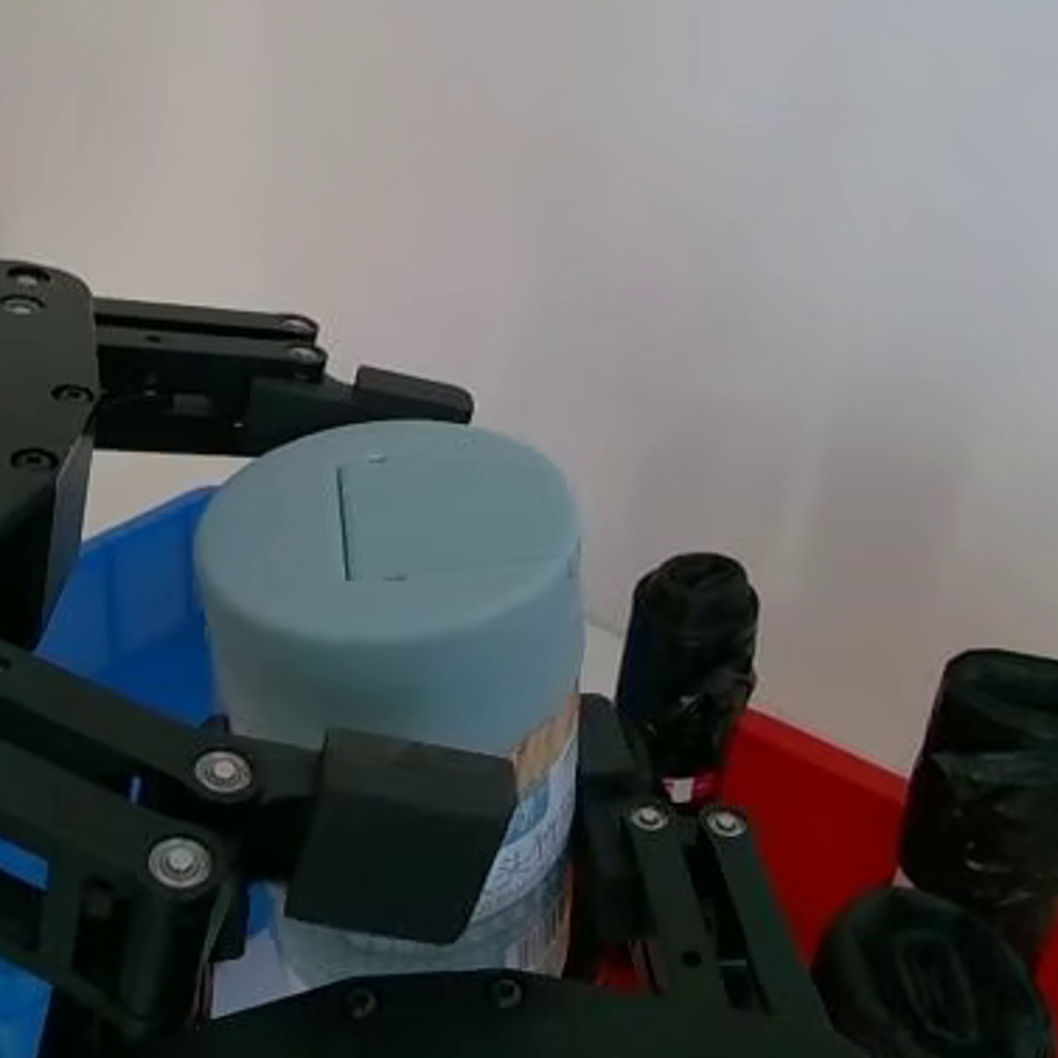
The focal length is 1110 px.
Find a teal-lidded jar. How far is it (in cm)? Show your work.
Position in the image: (391, 568)
Endpoints: (227, 710), (575, 691)
Size in pixels = sqrt((575 - 227)^2 + (710 - 691)^2) = 349 px
Real size ≈ 4.3 cm
Distance = focal length * real size / size in pixels = 1110 * 4.3 / 349 = 13.7 cm
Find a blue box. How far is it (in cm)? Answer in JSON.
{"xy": [127, 627], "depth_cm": 52.6}
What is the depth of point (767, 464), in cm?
49.6
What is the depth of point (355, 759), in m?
0.10
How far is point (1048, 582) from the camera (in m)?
0.43
